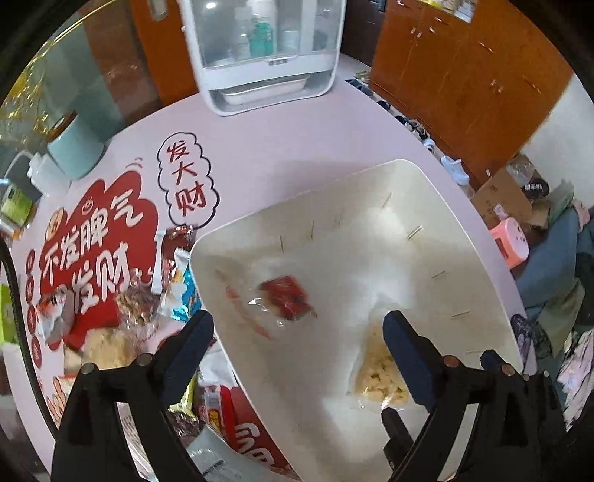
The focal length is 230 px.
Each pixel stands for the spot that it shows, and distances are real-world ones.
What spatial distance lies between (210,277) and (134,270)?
153 mm

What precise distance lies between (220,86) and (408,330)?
38.9 cm

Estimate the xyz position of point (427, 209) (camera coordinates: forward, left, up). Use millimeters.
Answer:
(222, -148, 46)

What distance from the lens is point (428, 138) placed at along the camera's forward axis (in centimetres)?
137.1

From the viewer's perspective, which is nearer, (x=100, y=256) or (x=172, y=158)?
(x=100, y=256)

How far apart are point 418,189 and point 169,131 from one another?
43.2cm

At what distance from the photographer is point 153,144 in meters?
0.334

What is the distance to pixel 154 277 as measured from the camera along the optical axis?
24.0 centimetres

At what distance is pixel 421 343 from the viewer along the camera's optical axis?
0.251ft

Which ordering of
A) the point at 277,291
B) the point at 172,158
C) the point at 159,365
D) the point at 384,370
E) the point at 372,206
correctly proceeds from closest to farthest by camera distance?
the point at 159,365, the point at 384,370, the point at 277,291, the point at 372,206, the point at 172,158

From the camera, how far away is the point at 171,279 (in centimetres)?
22.6

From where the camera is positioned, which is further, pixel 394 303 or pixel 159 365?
pixel 394 303

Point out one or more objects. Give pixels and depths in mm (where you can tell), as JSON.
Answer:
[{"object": "pale pink table", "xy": [282, 148], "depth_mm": 327}, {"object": "bin", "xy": [238, 231], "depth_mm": 189}, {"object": "white cabinet", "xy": [265, 52]}, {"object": "red printed mat", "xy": [100, 237], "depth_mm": 263}, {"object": "teal jar", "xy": [72, 148]}, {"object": "carton", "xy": [501, 200]}]

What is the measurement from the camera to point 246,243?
21.1 cm

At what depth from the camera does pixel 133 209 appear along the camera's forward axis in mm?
282

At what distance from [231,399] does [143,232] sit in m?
0.243

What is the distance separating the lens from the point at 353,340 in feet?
0.749

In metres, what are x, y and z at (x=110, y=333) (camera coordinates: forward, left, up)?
(0.191, 0.218, -0.098)
